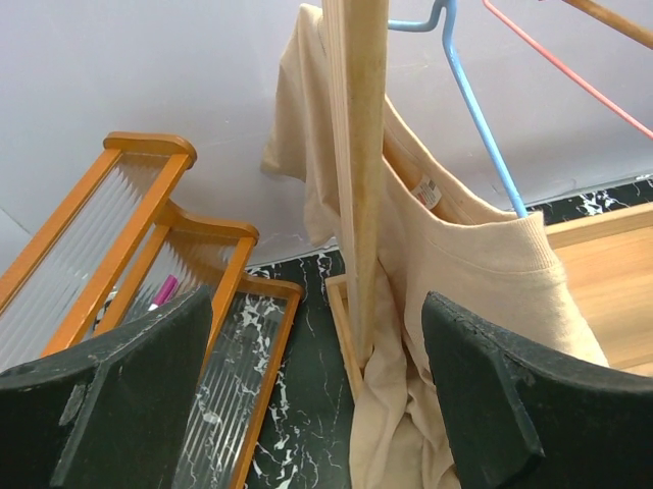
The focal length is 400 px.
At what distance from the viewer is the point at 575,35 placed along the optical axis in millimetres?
506

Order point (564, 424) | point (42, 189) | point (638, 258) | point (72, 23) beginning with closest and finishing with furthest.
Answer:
1. point (564, 424)
2. point (72, 23)
3. point (42, 189)
4. point (638, 258)

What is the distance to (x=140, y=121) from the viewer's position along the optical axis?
47.9 cm

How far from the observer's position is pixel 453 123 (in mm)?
570

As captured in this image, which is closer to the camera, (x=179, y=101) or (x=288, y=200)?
(x=179, y=101)

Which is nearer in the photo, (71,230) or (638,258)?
(71,230)

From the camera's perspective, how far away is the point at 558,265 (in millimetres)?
163

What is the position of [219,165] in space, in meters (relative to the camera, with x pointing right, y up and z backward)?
(-0.136, 0.112, -0.549)

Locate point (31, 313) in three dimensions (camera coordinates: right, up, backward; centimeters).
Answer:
(-25.3, -5.8, -34.7)

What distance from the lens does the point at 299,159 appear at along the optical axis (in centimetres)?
53.4

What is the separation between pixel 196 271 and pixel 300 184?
0.199 m

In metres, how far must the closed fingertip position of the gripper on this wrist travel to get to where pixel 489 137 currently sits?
0.101

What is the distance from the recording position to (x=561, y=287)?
163 millimetres

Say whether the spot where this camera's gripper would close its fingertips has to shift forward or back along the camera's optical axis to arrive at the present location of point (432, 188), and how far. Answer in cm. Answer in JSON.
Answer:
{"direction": "forward", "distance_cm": 9.9}

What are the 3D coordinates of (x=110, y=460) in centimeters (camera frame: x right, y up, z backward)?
(-4.2, -4.3, -7.9)

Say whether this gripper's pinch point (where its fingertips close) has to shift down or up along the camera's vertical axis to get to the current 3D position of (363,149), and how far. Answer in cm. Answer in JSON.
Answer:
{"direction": "up", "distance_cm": 6.7}

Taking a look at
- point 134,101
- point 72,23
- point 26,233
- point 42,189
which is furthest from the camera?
point 26,233

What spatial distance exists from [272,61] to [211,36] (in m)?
0.071

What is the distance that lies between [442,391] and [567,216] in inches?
26.82

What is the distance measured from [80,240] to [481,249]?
37.8cm

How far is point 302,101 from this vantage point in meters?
0.417

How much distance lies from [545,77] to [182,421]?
62.1 centimetres

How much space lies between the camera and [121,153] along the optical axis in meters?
0.443

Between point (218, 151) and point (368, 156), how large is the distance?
37.7 centimetres

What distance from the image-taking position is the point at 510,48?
503 millimetres

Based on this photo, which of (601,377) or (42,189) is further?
(42,189)

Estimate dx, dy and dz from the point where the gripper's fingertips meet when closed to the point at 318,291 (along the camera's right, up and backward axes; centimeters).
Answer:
(0.2, -5.3, -49.2)
